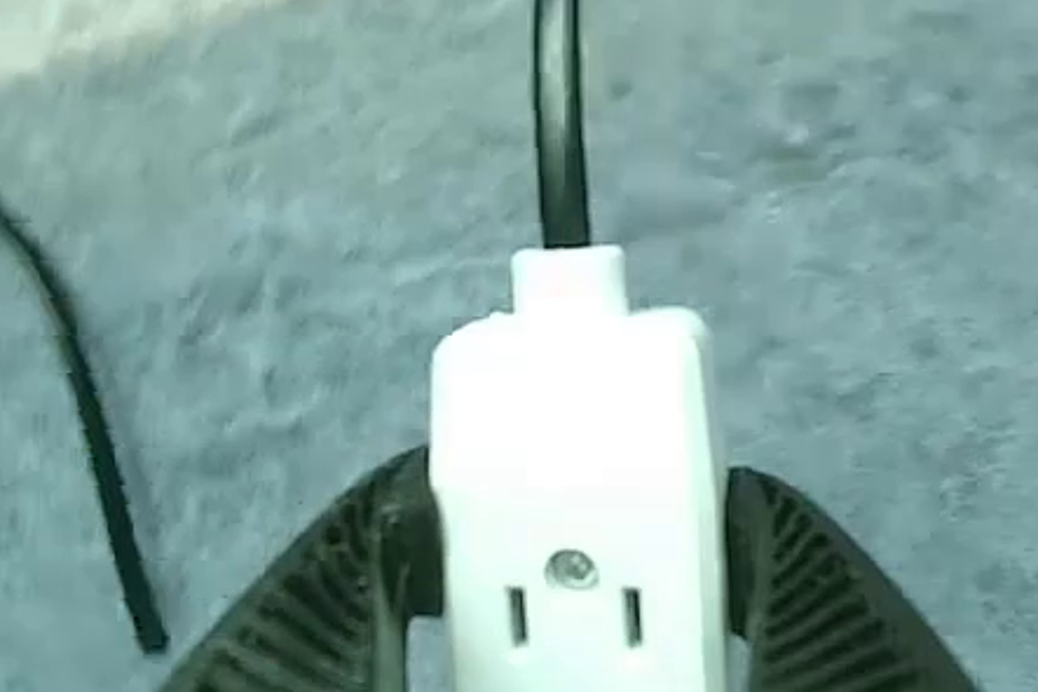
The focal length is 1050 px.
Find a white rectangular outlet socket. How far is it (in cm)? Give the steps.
Pixel: (572, 437)
Edge pixels: (441, 520), (720, 520)
Size in the image = 720 - 441 = 279 px
True size ~ 3.1 cm
Distance from the camera = focal length * true size / size in the image = 1050 * 3.1 / 279 = 11.7 cm
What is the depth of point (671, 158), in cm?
20.5
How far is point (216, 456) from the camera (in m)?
0.220
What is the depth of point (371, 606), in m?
0.103
